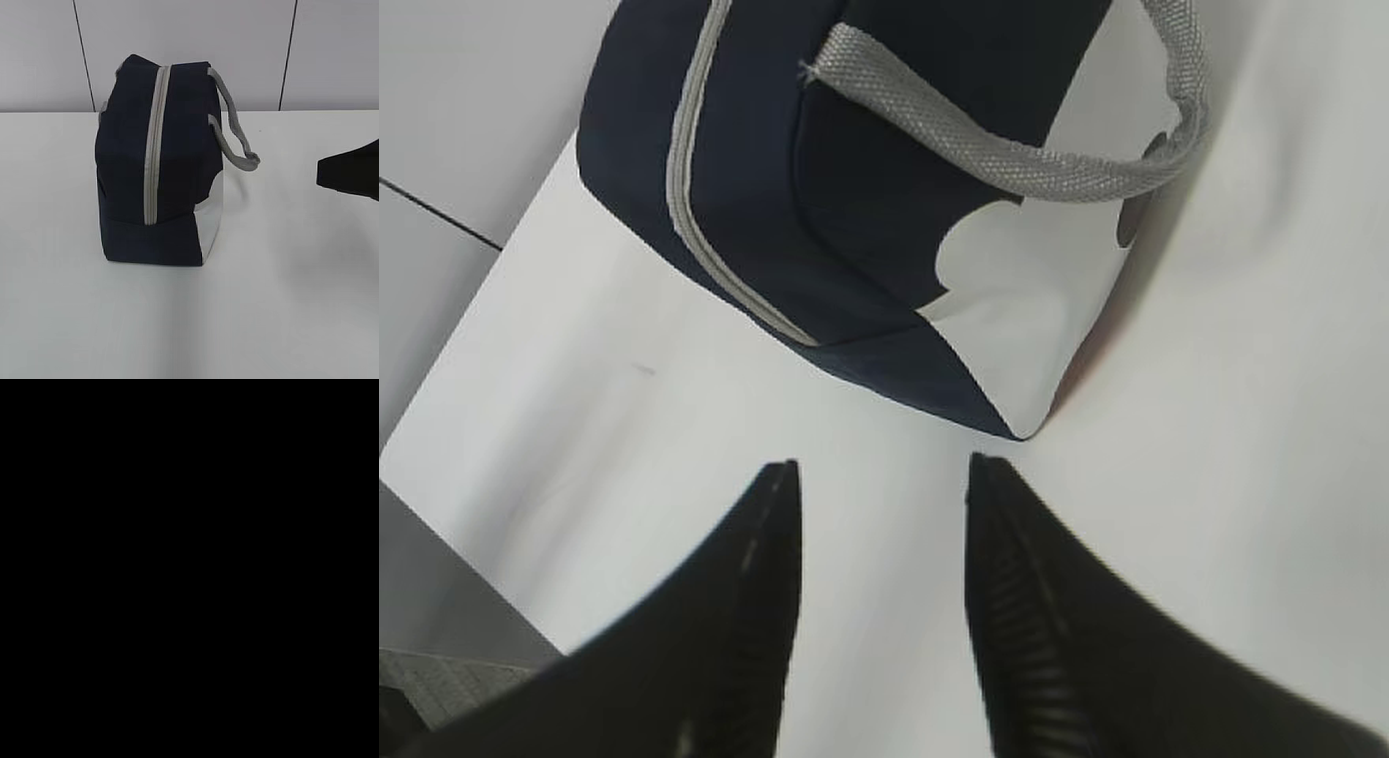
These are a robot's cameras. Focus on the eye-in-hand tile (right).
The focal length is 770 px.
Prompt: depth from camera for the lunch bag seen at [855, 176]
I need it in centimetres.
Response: Close to 24.2 centimetres.

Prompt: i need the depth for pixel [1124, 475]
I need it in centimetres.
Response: That's 34.0 centimetres.

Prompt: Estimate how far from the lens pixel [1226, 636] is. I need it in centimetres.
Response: Approximately 29.2 centimetres.

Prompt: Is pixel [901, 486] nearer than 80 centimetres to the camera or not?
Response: yes

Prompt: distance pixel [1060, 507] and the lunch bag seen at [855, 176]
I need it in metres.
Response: Best guess: 0.188 metres.

